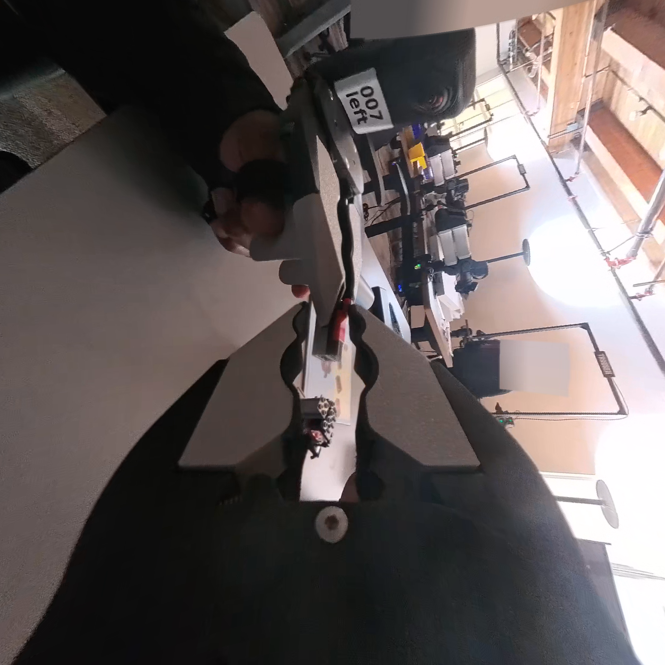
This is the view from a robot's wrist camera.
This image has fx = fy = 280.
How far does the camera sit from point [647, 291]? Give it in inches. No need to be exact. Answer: 128 inches
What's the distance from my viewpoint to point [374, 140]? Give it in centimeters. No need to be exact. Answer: 117 centimeters
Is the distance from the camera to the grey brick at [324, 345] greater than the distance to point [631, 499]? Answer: No
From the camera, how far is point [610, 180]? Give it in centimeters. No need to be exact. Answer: 421 centimeters
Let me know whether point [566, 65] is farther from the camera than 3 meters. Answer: Yes
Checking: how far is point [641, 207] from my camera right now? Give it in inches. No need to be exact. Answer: 136 inches
